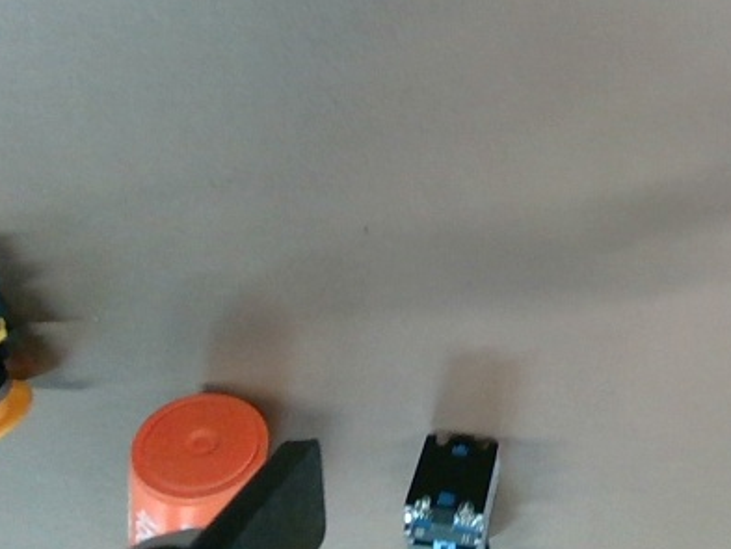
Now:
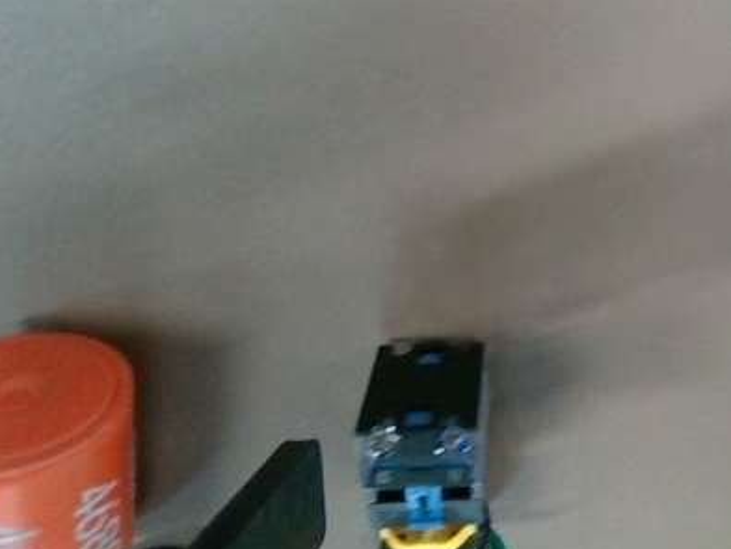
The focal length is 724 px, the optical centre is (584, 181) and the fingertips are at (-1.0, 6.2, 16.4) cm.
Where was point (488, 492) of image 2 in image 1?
[490, 534]
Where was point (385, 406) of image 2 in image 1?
[426, 485]
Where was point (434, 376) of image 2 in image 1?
[461, 466]
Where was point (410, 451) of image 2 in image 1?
[438, 520]
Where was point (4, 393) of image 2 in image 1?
[194, 439]
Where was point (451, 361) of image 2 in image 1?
[473, 456]
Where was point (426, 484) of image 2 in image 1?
[447, 540]
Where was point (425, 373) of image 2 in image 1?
[455, 462]
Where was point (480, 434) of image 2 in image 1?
[488, 506]
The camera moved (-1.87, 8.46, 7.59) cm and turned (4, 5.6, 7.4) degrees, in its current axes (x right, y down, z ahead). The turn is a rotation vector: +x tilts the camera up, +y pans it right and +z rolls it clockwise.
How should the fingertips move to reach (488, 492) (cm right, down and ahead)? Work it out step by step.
Match in image 1: (490, 534)
Lens distortion: small
Without the rotation = (490, 534) rotated by (-4, -5.6, -7.4) degrees = (465, 619)
Shift in y = 619 - 492 = 127 px
Pixels from centre = 619 - 181 = 438 px
Depth = (focal length · move down - pixels from centre · move ahead) / shift = (724 · 8.46 - 438 · 7.59) / 127 = (6125.04 - 3324.42) / 127 = 2800.62 / 127 = 22.1 cm
Right of the camera = (x - centre x) · depth / focal length = (488 - 584) · 22.1 / 724 = -2.9 cm
Down from the camera = (y - centre y) · depth / focal length = (492 - 181) · 22.1 / 724 = 9.5 cm
From the fingertips = (right, down, depth) - fingertips = (-2.9, 9.5, 22.1) - (-1.0, 6.2, 16.4) = (-1.9, 3.3, 5.7) cm
If I closed now, would that point be between the fingertips? no
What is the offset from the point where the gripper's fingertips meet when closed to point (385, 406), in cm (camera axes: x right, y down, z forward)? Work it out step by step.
Match in image 1: (426, 485)
Lens distortion: small
Without the rotation = (426, 485) rotated by (-4, -5.6, -7.4) degrees = (390, 579)
Shift in y = 579 - 406 = 173 px
Pixels from centre = 579 - 181 = 398 px
Depth = (focal length · move down - pixels from centre · move ahead) / shift = (724 · 8.46 - 398 · 7.59) / 173 = (6125.04 - 3020.82) / 173 = 3104.22 / 173 = 17.9 cm
Right of the camera = (x - centre x) · depth / focal length = (385 - 584) · 17.9 / 724 = -4.9 cm
Down from the camera = (y - centre y) · depth / focal length = (406 - 181) · 17.9 / 724 = 5.6 cm
From the fingertips = (right, down, depth) - fingertips = (-4.9, 5.6, 17.9) - (-1.0, 6.2, 16.4) = (-3.9, -0.6, 1.5) cm
If I closed now, would that point be between the fingertips? no
